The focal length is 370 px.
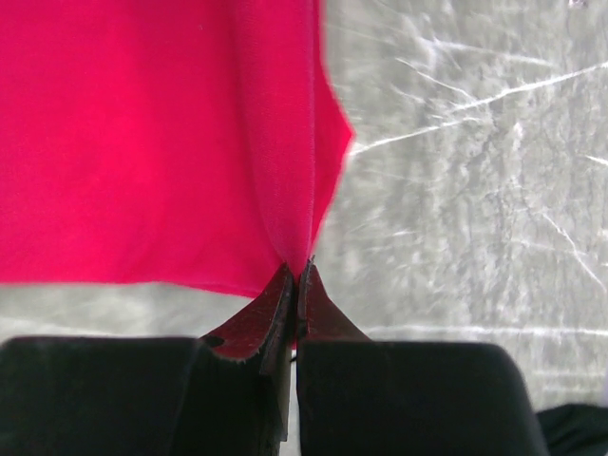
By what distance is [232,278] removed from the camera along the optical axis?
217 mm

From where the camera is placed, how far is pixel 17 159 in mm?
182

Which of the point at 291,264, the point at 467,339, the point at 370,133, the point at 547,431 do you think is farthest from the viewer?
the point at 547,431

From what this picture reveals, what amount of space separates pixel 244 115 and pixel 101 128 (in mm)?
74

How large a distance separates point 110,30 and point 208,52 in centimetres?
4.6

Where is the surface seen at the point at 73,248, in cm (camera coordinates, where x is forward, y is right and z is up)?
(19.9, -12.8, -1.2)

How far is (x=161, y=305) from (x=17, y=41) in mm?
153

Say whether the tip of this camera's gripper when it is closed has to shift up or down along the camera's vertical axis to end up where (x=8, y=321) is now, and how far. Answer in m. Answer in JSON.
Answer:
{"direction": "down", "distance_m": 0.036}

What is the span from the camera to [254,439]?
0.062m

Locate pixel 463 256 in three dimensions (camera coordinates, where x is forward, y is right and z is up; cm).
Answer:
(27.6, 11.2, -2.2)

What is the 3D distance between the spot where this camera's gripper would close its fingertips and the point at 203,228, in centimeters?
8.5

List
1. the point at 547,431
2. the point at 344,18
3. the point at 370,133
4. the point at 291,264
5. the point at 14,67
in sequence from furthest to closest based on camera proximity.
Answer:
the point at 547,431 → the point at 370,133 → the point at 344,18 → the point at 14,67 → the point at 291,264

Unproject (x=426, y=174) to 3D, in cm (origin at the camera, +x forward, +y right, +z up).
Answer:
(25.0, 7.7, 3.5)

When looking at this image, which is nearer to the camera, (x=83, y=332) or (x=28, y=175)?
(x=28, y=175)

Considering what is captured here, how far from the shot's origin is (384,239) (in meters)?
0.256

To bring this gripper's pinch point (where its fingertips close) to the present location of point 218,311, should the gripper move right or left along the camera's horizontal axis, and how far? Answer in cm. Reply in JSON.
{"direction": "left", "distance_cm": 5.5}

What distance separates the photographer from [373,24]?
215 millimetres

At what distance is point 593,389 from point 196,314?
14.95 inches

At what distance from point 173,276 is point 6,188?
0.092m

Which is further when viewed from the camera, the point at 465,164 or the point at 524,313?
the point at 524,313

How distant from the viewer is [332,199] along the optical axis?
23.8 centimetres

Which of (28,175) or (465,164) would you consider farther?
(465,164)

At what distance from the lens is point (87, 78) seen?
18.0 cm

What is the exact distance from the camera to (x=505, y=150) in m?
0.260

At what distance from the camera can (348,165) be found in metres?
0.235

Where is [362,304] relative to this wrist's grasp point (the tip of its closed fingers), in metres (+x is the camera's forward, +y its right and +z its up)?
(0.117, 0.042, -0.038)

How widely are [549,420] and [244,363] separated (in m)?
0.410
